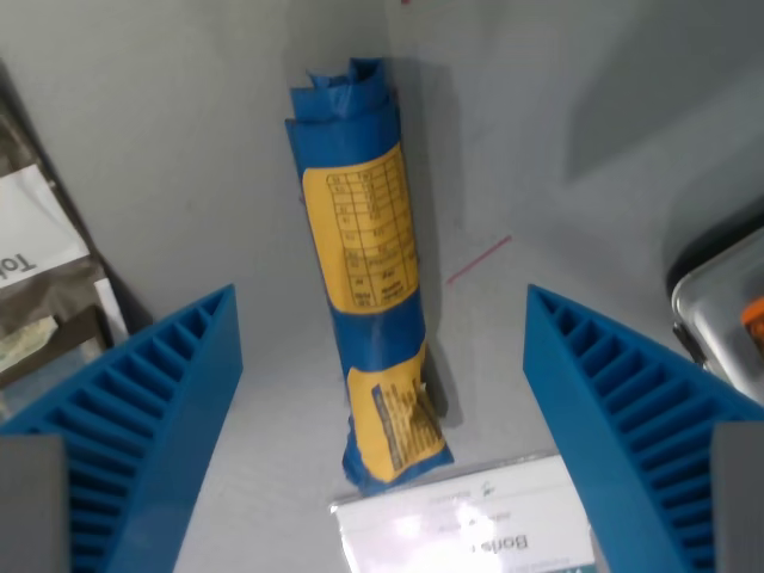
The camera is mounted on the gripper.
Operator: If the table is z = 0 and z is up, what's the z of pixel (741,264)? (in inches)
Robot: 0.7 inches.
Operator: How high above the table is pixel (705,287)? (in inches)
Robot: 0.7 inches.
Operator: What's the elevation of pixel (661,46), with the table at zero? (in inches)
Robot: 0.0 inches.
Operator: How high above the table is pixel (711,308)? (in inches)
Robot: 0.8 inches.
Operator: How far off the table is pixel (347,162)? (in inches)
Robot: 1.2 inches.
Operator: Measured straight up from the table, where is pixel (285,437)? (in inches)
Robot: 0.0 inches.
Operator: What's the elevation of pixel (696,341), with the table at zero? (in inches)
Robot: 0.6 inches.
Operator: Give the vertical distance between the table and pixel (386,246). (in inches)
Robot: 1.3 inches.
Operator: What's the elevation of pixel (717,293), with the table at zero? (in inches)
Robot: 0.8 inches.
